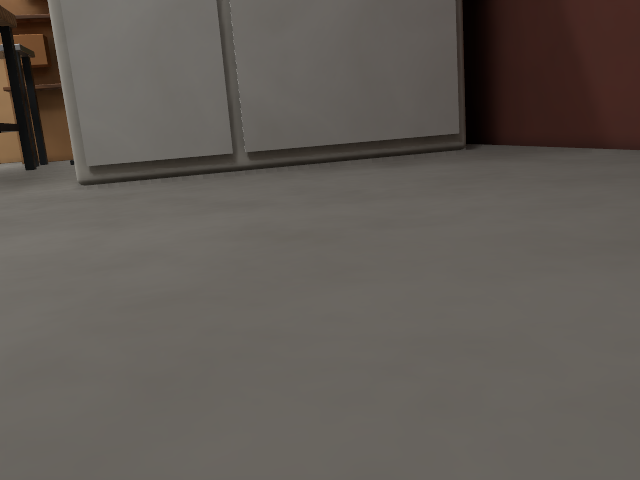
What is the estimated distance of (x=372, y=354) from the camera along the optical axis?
324mm

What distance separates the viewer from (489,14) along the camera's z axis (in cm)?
207.0

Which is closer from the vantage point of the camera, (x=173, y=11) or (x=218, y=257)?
(x=218, y=257)

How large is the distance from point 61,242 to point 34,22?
4.299 metres

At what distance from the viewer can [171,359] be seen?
1.116 ft

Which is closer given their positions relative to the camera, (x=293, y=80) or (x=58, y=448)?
(x=58, y=448)

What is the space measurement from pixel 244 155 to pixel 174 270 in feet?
4.274

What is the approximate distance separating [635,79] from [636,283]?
125.7 cm

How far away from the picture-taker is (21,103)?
3155 mm

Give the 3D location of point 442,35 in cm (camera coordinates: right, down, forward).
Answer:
(40.7, -68.0, 188.5)

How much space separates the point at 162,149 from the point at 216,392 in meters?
1.565

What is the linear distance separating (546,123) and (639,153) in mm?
481

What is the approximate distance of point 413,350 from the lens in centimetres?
32.5

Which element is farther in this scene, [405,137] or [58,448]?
[405,137]

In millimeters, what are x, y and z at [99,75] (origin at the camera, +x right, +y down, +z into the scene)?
(-652, -486, 1676)

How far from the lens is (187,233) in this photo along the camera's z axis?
0.767m

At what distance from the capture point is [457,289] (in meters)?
0.431

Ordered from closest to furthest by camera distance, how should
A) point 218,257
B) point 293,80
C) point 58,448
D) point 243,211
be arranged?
point 58,448
point 218,257
point 243,211
point 293,80

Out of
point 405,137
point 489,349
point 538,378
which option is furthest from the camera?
point 405,137

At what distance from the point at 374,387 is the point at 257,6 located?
5.481ft

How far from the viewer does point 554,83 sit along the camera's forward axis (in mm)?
1756

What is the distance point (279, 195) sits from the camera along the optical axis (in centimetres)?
110.8

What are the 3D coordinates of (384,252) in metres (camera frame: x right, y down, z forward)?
(0.065, 0.013, 0.568)
